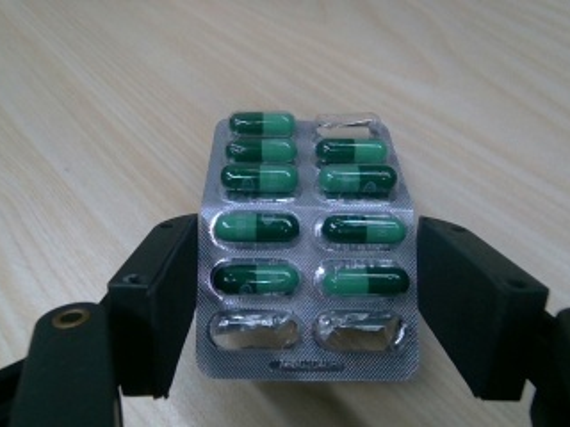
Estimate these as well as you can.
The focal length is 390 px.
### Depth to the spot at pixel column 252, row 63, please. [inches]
6.4 in

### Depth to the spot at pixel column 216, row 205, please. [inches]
3.4 in

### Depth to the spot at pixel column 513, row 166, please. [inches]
5.5 in

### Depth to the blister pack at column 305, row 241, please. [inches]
3.3 in

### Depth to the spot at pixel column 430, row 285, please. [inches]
3.4 in

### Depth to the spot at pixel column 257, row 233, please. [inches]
3.2 in

